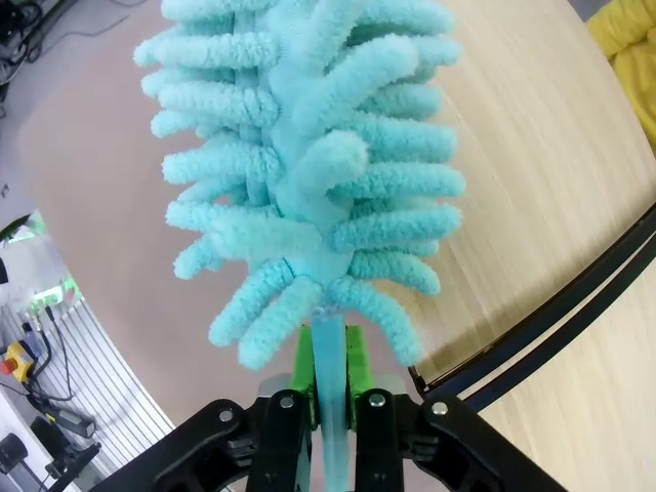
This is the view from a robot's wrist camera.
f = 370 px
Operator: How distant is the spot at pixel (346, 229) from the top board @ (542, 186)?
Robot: Close to 127 millimeters.
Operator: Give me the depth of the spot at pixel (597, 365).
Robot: Roughly 171 millimeters.
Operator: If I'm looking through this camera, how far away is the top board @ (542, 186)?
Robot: Approximately 162 millimeters.
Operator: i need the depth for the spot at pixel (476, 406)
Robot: About 156 millimeters from the camera.
